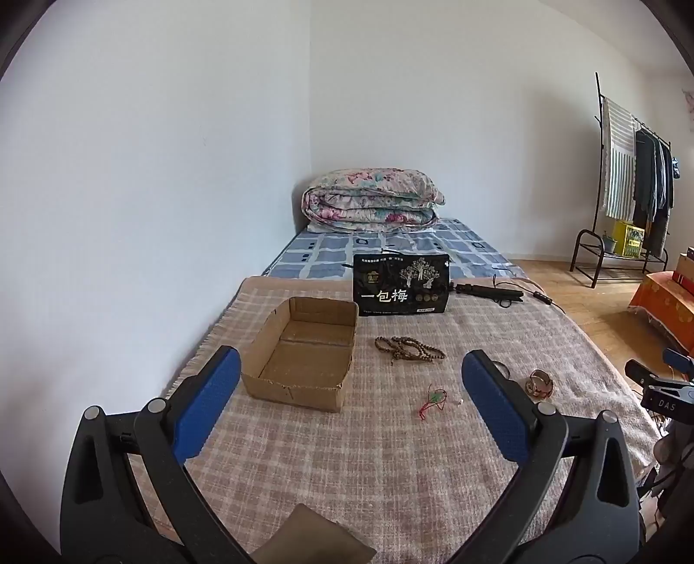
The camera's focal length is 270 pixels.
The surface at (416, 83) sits 1.447 m from the camera.
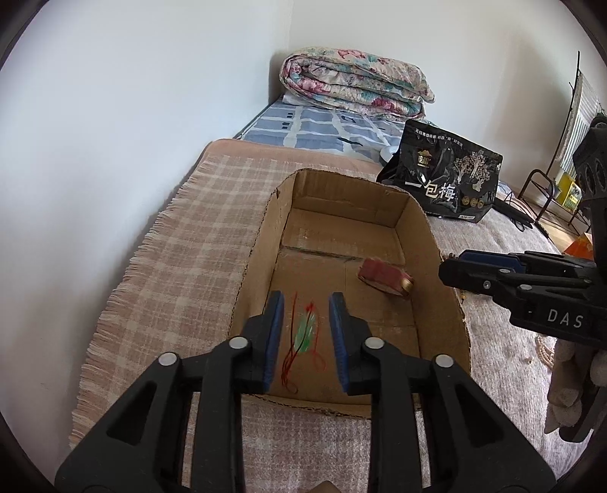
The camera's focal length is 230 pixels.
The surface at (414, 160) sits 0.315 m from the camera.
